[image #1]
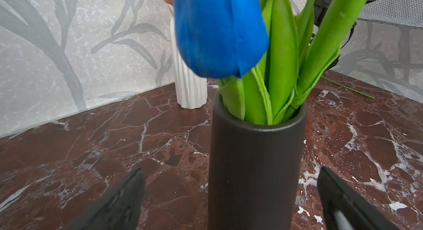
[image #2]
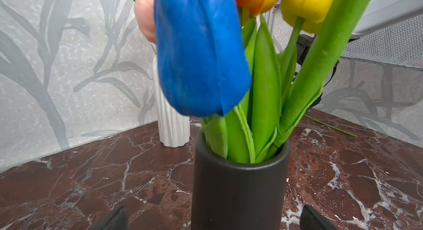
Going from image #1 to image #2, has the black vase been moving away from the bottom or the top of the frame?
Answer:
the top
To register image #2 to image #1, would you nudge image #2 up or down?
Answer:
up
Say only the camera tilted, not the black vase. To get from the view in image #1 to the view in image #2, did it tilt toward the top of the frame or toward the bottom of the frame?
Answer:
toward the top of the frame
